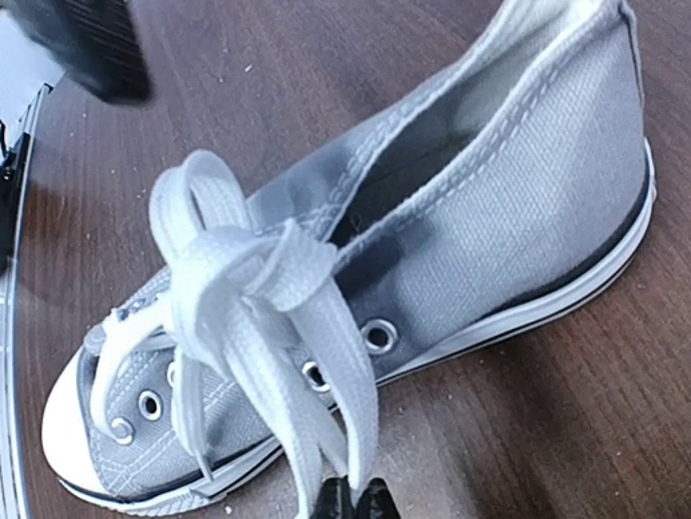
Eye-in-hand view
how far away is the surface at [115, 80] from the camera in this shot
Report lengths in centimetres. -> That's 6.0 centimetres.
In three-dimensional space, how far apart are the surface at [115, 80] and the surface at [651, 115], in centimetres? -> Roughly 14.7 centimetres in a straight line.
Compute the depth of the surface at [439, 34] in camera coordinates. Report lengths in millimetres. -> 174 millimetres from the camera.
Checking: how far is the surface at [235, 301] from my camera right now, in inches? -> Maybe 2.9 inches.
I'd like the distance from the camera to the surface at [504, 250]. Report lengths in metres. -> Its depth is about 0.086 metres.
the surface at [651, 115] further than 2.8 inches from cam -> Yes.
